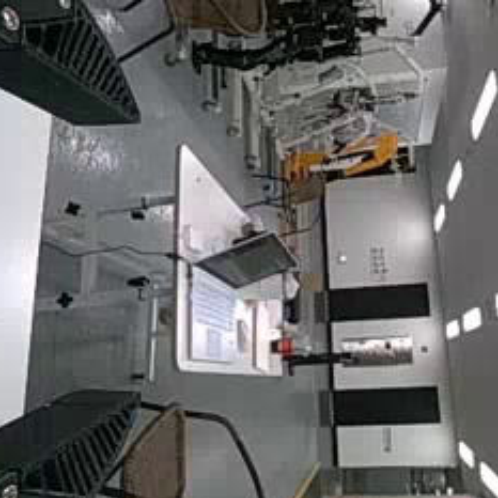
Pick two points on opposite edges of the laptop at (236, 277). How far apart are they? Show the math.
True size ~ 34.4 cm
Edge pixels: (190, 344), (267, 233)
Apparent size = sqrt((267 - 190)**2 + (344 - 233)**2) = 135 px
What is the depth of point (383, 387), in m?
9.385
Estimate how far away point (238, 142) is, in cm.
442.0
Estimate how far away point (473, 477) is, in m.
7.899
